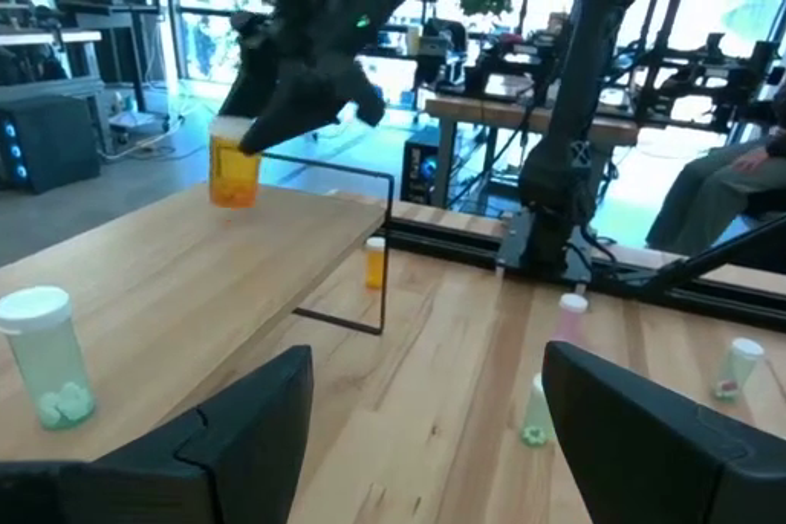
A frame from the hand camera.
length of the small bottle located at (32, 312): 6cm
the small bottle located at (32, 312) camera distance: 20cm
